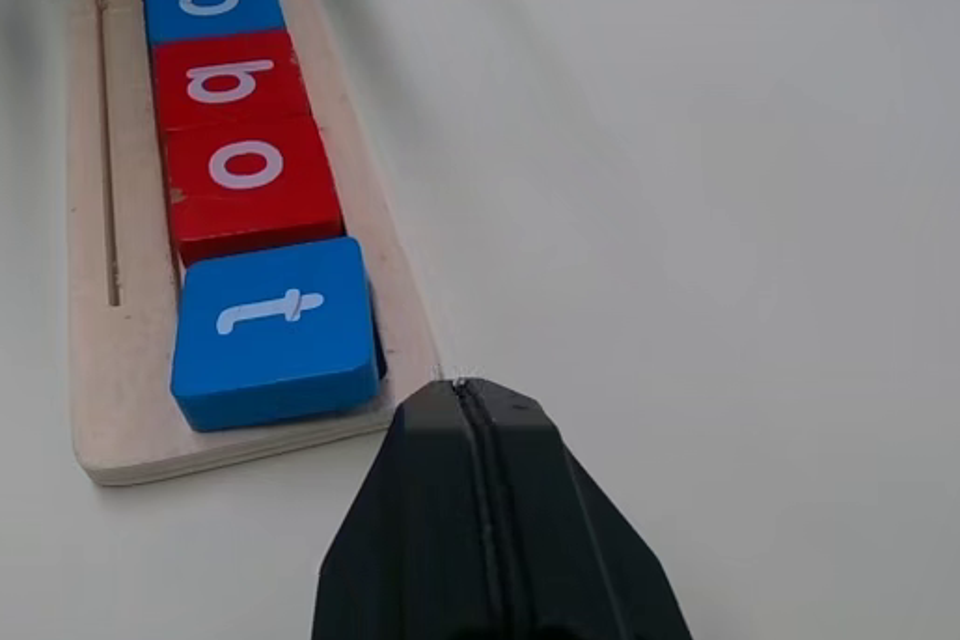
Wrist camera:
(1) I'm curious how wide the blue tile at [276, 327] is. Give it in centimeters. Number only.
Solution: 3.3
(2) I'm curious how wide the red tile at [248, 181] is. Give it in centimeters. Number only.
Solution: 3.1
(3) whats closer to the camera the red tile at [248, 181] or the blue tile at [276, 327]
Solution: blue tile
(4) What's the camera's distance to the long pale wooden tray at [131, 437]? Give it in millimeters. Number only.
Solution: 129
